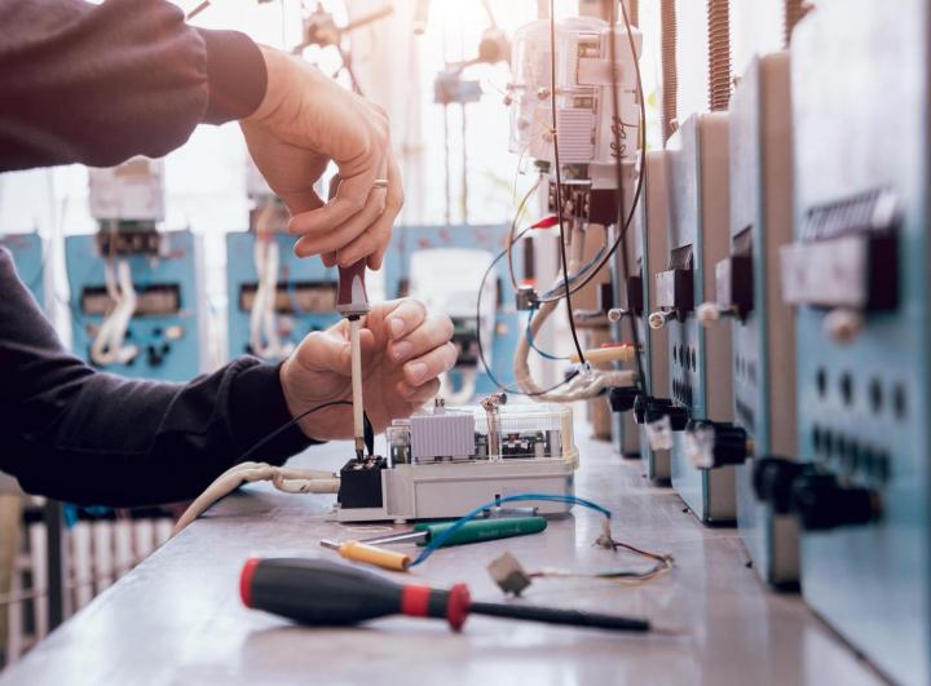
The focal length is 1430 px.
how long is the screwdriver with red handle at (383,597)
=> Maybe 0.213 m.
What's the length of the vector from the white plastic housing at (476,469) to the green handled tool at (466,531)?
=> It's about 0.077 m.
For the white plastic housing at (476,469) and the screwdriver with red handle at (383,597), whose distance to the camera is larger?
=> The white plastic housing sits farther back.
